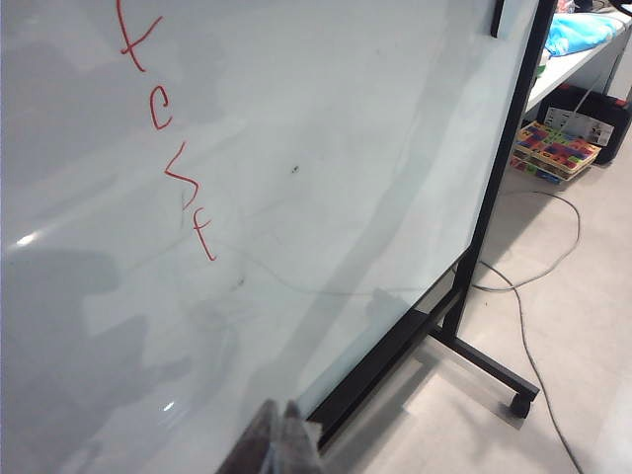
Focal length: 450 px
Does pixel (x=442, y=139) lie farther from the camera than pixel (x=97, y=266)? Yep.
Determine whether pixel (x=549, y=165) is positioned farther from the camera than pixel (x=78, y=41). Yep.
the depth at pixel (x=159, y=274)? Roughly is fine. Roughly 340 mm.
